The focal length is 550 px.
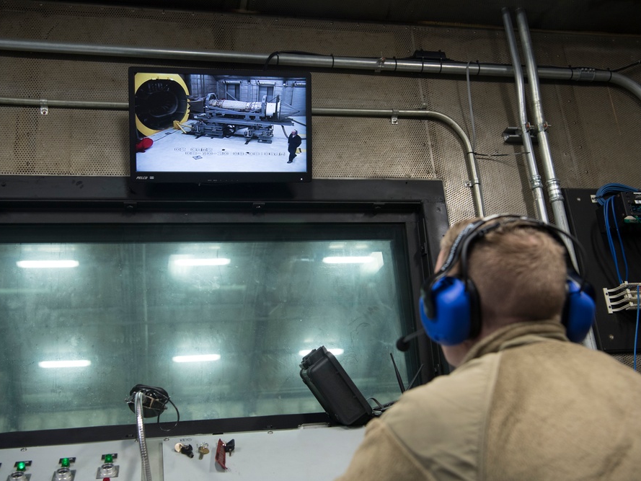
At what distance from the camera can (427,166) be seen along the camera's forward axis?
2829mm

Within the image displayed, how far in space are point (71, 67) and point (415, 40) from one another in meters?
1.83

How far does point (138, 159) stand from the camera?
2403 millimetres

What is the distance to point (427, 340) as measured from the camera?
101 inches

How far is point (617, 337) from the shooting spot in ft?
8.47

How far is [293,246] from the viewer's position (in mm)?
2677

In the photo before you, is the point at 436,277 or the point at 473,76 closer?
the point at 436,277

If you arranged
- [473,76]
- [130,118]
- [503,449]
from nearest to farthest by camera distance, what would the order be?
[503,449] < [130,118] < [473,76]

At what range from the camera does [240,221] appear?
2616mm

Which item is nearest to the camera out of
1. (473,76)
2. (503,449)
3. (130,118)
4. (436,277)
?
(503,449)

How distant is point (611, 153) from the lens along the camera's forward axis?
118 inches

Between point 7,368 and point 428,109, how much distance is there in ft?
7.70

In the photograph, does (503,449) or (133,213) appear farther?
(133,213)

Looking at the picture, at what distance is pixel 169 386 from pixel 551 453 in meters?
1.92

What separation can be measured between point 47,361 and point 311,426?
1.16 metres

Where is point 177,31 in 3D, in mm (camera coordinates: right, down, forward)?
(-747, -1087, 2834)

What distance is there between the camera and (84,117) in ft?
8.56

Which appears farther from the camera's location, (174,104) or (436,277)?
(174,104)

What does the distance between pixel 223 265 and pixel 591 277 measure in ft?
5.82

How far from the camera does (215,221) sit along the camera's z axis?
2605 mm

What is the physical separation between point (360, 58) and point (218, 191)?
3.51 feet

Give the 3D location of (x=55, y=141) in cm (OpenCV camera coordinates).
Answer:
(-124, -46, 255)

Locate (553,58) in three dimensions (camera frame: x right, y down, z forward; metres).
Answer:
(1.34, -1.05, 3.16)
